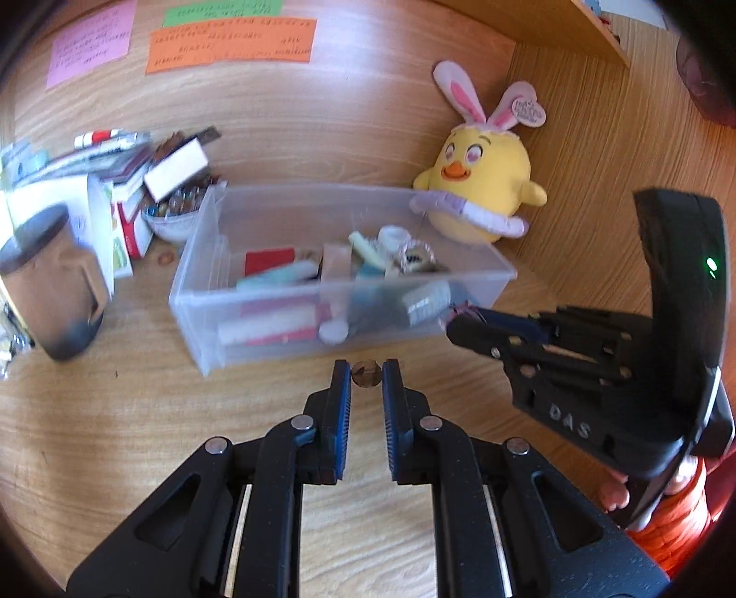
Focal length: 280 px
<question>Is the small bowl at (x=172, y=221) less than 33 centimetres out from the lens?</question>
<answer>Yes.</answer>
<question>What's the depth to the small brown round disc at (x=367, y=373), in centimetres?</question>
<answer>Around 12.9 centimetres.</answer>
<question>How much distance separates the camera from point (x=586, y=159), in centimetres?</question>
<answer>Around 25.6 centimetres.</answer>
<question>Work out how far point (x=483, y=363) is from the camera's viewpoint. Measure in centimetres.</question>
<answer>Around 23.7 centimetres.</answer>
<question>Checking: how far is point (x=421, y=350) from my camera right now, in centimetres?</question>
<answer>Around 23.7 centimetres.</answer>
